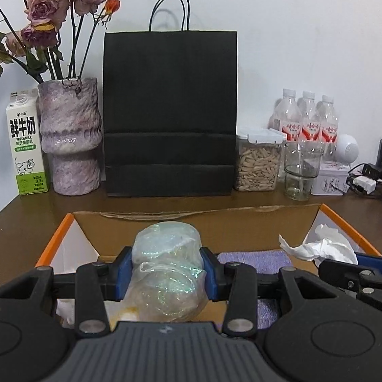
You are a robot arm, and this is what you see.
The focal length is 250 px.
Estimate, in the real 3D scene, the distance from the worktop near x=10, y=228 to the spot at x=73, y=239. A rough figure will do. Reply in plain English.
The Euclidean distance from the worktop near x=10, y=228 to the spot at x=73, y=239 measures 8 in.
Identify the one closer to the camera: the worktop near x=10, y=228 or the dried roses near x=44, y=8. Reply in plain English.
In the comparison between the worktop near x=10, y=228 and the dried roses near x=44, y=8, the closer to the camera is the dried roses.
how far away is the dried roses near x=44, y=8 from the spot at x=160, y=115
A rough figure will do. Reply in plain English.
Between the spot at x=160, y=115 and the dried roses near x=44, y=8, the distance is 11 in.
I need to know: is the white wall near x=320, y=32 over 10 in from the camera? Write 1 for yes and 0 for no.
1
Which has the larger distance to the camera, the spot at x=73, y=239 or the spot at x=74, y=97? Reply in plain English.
Looking at the spot at x=73, y=239 and the spot at x=74, y=97, the one further back is the spot at x=74, y=97.
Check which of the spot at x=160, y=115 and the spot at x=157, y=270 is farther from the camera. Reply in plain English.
Comparing how far the spot at x=160, y=115 and the spot at x=157, y=270 are from the camera, the farther is the spot at x=160, y=115.
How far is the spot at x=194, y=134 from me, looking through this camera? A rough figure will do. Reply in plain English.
The depth of the spot at x=194, y=134 is 19 in.
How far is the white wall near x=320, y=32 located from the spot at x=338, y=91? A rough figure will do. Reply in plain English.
From the white wall near x=320, y=32 to the spot at x=338, y=91 it is 7 in.
